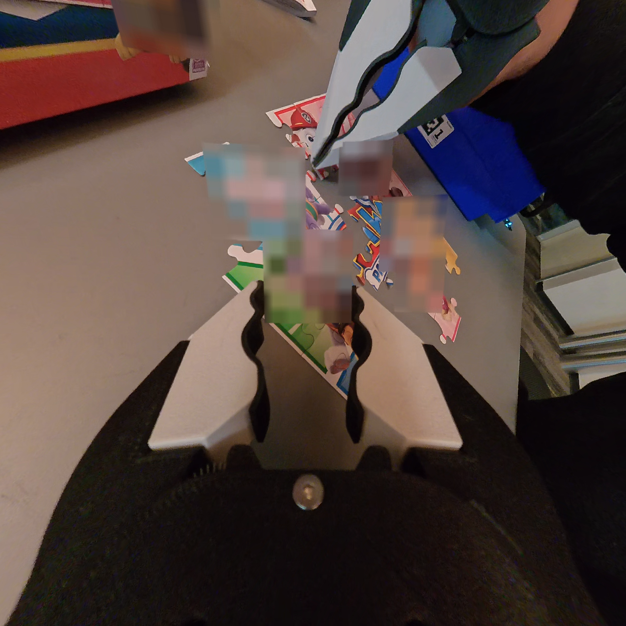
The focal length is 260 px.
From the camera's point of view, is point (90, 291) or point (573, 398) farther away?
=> point (573, 398)
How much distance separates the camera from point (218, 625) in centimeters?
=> 3.6 cm
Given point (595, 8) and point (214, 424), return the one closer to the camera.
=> point (214, 424)
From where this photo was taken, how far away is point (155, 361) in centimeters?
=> 12.1 cm
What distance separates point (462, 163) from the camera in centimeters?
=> 32.7 cm
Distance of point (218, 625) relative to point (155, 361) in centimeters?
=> 10.6 cm
